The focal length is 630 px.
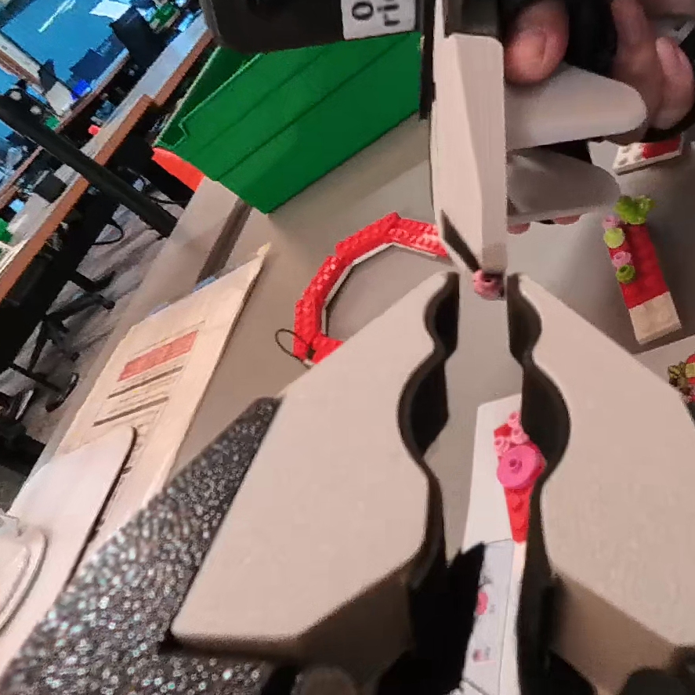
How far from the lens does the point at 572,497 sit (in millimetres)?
75

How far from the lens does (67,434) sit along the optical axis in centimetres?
61.3

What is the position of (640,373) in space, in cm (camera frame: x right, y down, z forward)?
(4.7, 0.4, 9.3)

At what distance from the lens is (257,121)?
0.516m

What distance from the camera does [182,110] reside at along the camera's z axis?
0.578 metres

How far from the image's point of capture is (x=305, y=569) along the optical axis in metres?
0.073

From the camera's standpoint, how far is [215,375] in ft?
1.522

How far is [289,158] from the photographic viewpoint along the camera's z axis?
541 millimetres

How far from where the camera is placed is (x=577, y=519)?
7.2cm

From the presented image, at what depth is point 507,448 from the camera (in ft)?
0.743
